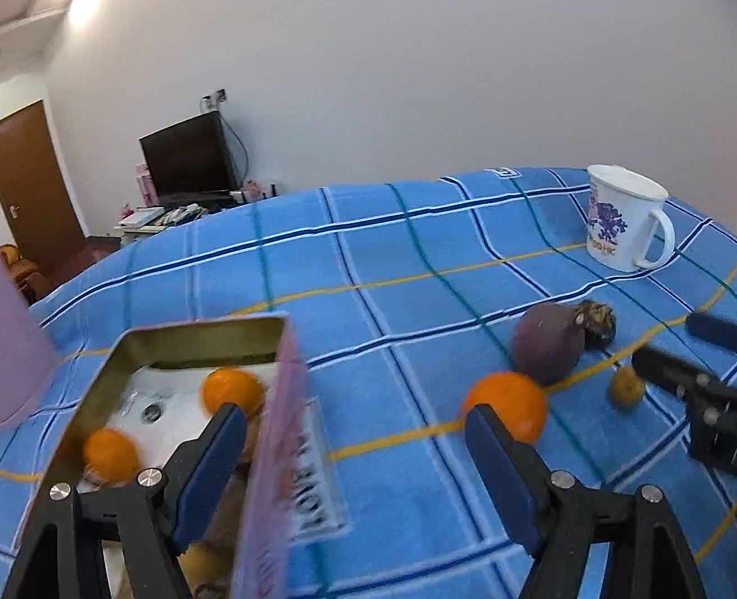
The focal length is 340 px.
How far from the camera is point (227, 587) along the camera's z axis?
4.39 inches

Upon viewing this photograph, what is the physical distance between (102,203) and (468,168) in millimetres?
3375

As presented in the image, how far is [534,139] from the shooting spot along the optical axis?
1.047 metres

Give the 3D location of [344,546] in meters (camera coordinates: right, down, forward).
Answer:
(-0.011, 0.118, 0.134)

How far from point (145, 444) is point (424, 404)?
19.3 cm

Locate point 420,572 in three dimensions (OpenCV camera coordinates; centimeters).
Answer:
(2.6, 12.4, 11.9)

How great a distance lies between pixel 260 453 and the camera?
0.133 metres

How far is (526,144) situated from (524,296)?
3.509ft

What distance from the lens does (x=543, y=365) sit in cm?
18.8

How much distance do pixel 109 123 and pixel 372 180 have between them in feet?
7.630

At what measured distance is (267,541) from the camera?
0.116 m

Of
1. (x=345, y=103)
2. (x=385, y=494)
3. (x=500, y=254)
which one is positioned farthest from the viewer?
(x=345, y=103)

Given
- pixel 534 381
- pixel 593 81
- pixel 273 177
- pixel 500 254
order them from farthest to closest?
pixel 273 177, pixel 593 81, pixel 500 254, pixel 534 381

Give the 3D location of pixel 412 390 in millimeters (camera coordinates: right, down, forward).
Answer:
(28, 57, 210)

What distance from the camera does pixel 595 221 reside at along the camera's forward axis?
1.011 feet

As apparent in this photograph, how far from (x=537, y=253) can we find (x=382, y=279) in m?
0.176

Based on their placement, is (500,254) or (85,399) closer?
(85,399)

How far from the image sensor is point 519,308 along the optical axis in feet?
0.879

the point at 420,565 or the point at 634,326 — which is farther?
the point at 634,326

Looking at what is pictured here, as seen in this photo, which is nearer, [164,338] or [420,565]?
[420,565]

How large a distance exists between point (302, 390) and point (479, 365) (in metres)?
0.119

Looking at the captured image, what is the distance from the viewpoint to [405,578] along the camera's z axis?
117mm

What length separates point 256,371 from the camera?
0.235 meters
